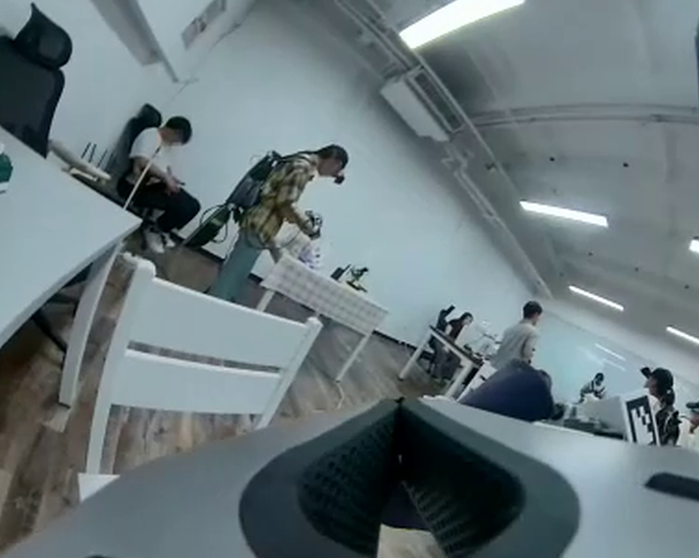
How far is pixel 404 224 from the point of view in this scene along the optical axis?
3938 millimetres

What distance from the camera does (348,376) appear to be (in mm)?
2528

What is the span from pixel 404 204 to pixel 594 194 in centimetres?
280.2

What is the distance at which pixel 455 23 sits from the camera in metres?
1.47

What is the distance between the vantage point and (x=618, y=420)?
148mm

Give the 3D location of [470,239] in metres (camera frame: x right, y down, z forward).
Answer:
(2.108, -0.703, 4.546)

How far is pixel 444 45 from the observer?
2.31 meters

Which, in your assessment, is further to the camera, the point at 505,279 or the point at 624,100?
the point at 505,279

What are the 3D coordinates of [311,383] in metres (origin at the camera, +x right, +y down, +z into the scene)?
(-0.298, 0.788, 2.069)

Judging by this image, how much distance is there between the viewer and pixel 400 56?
8.224 feet

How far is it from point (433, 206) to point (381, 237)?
991 mm

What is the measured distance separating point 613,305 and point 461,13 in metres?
5.79

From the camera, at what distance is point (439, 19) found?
152.1 cm

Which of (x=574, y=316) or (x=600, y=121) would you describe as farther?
(x=574, y=316)

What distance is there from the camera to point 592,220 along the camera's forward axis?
7.784 feet

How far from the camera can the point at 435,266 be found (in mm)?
4426

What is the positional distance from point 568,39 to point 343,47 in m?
2.44

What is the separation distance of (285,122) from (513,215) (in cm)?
389.3

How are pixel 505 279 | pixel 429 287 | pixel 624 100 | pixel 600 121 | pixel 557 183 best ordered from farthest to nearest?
pixel 505 279
pixel 429 287
pixel 557 183
pixel 600 121
pixel 624 100

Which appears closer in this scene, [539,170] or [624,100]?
[624,100]

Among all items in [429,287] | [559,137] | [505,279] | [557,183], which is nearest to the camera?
[559,137]

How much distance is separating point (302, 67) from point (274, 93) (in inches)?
17.51

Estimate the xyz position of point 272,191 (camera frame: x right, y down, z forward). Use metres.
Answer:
(-0.524, -0.584, 1.836)
